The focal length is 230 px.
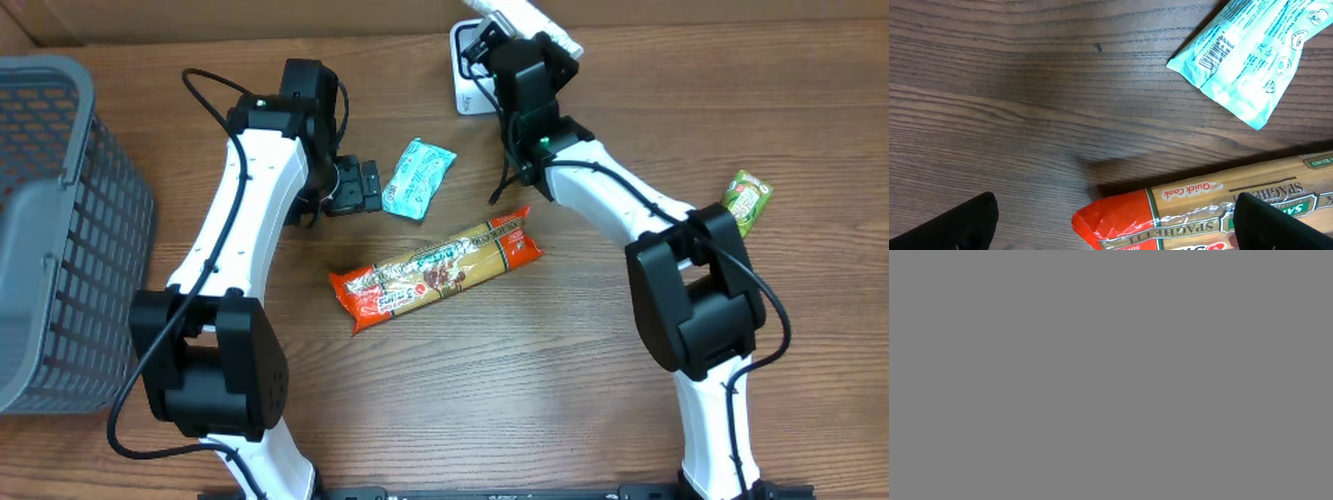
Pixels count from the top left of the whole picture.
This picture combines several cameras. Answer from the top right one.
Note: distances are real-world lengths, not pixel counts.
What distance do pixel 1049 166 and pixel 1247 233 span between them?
173mm

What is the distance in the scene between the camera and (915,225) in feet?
0.792

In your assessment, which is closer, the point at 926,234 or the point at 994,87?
the point at 926,234

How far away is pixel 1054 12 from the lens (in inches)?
6.81

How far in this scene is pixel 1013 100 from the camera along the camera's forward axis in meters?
0.196

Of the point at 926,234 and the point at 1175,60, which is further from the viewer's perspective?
the point at 1175,60

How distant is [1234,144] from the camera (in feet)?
0.677

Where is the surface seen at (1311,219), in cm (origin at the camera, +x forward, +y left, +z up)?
(18.5, -16.5, -7.8)

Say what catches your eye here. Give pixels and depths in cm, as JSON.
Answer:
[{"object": "teal packet", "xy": [1250, 55], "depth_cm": 15.8}]

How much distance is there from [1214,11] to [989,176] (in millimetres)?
247

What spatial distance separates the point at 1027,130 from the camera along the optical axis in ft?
0.671

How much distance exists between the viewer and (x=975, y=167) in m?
0.217

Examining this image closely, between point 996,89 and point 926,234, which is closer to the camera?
point 926,234

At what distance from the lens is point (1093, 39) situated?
0.179 m

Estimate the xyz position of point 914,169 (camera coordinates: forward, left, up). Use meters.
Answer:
(0.219, 0.194, -0.043)

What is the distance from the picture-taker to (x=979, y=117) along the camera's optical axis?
0.201 m

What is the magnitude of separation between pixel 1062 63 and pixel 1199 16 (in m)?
0.114

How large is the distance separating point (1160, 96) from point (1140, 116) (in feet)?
0.080
